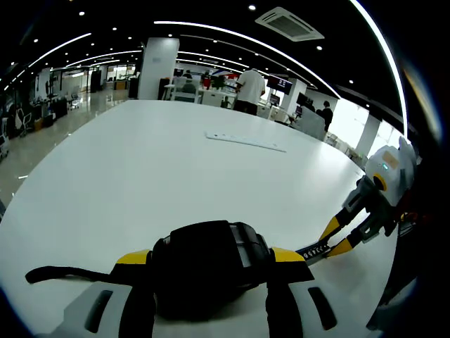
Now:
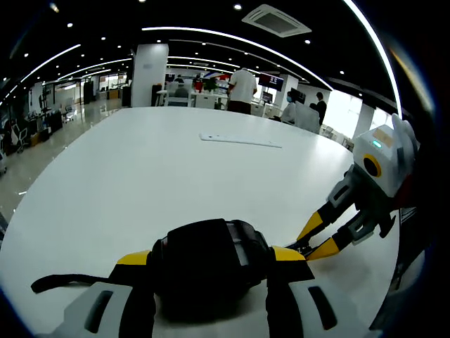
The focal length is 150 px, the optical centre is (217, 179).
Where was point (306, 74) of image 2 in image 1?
[315, 80]
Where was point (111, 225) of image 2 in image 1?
[111, 219]
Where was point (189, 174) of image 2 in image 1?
[193, 171]
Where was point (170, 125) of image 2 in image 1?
[176, 120]
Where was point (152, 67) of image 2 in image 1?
[162, 61]
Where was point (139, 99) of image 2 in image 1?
[146, 92]
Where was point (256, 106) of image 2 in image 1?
[263, 108]
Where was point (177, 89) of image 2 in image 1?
[185, 85]
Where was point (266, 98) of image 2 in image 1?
[273, 100]
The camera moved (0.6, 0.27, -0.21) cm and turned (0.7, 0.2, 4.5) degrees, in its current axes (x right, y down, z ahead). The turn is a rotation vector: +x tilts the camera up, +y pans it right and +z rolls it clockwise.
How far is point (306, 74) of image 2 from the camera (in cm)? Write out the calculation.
In image 1: (315, 80)
Lens distortion: too large to triangulate
Depth: about 408.5 cm
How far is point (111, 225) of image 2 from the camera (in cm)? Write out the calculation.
In image 1: (111, 219)
Lens distortion: too large to triangulate
Depth: about 14.8 cm
